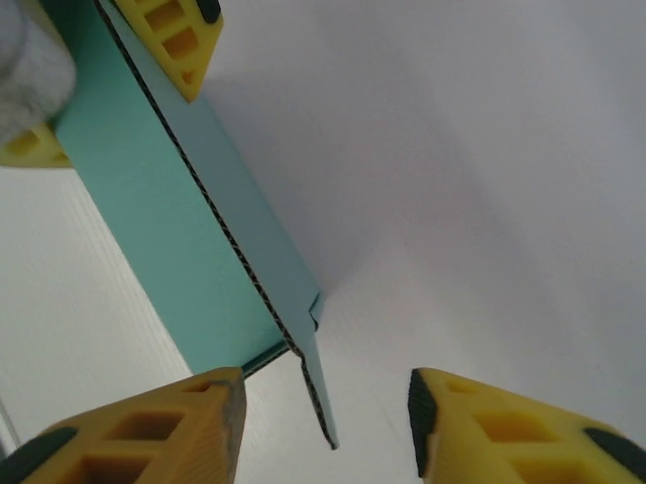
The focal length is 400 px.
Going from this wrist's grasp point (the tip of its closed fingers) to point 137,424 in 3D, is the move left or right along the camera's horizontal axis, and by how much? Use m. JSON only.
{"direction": "left", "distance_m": 0.036}

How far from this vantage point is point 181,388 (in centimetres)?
8.0

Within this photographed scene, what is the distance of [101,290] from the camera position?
238 millimetres

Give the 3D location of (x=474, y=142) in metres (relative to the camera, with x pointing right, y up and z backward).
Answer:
(0.083, 0.055, -0.218)

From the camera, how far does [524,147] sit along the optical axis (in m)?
0.215

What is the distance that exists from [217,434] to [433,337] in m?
0.161

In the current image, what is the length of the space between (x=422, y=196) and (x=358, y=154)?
1.69 inches

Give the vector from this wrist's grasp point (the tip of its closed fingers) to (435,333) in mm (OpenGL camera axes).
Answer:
(60, -15, -123)

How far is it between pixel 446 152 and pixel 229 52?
0.465 feet

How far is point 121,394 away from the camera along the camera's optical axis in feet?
0.767

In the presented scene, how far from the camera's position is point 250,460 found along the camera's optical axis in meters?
0.224

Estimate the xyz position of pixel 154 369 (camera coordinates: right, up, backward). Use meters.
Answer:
(-0.101, -0.076, -0.232)

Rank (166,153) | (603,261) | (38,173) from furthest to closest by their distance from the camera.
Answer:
(38,173)
(603,261)
(166,153)

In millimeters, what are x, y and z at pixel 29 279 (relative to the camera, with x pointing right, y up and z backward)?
(-184, -24, -244)

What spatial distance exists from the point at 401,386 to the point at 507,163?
0.136 metres

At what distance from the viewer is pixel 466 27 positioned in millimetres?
222

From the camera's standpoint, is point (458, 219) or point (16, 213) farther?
point (16, 213)

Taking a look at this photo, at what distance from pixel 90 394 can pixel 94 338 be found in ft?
0.112

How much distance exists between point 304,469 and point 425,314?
0.111 metres

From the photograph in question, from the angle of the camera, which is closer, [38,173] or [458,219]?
[458,219]

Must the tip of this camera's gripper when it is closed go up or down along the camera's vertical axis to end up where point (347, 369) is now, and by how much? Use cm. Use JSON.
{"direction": "down", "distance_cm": 3.6}

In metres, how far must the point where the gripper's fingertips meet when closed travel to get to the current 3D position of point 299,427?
0.147

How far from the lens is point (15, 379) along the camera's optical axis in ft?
0.792

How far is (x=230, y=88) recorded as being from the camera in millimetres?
235

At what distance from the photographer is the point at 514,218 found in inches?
8.44

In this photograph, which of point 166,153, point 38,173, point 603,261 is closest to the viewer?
point 166,153

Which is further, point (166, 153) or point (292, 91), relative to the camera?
point (292, 91)
